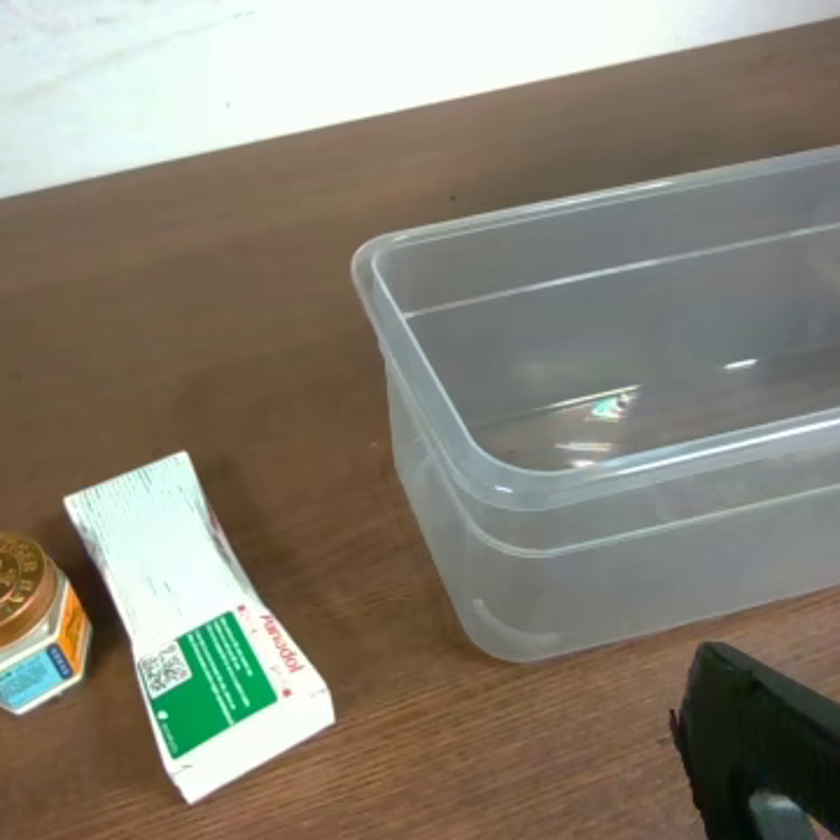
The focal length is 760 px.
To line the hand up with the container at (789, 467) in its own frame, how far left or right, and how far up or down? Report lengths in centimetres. right: 12.4 centimetres / down: 2.7 centimetres
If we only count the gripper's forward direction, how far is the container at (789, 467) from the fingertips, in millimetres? 103 millimetres
